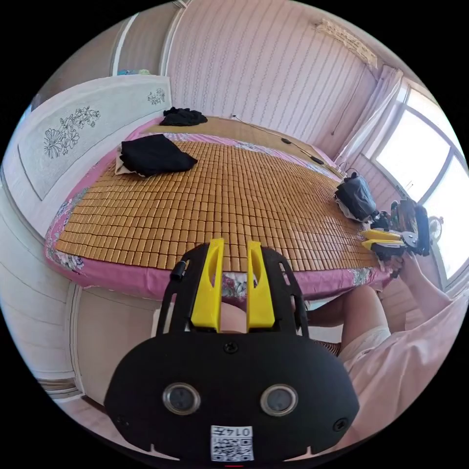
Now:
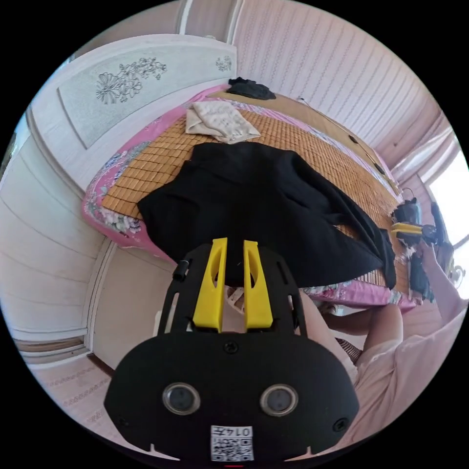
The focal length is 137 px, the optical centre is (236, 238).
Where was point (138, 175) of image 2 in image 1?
[80, 220]
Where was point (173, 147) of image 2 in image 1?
[105, 190]
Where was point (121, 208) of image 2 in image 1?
[69, 249]
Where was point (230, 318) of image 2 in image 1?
hidden
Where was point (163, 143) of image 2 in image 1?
[98, 187]
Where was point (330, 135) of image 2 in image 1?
[259, 143]
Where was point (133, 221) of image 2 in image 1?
[78, 258]
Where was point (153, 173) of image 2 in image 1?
[90, 216]
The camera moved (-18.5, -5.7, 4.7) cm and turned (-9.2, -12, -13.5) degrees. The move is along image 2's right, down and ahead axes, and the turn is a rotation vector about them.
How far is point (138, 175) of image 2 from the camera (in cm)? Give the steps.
In image 1: (80, 220)
Lens distortion: too large to triangulate
Depth by eye ≈ 40.2 cm
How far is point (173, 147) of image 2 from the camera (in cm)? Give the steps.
In image 1: (105, 190)
Lens distortion: too large to triangulate
Depth by eye ≈ 47.3 cm
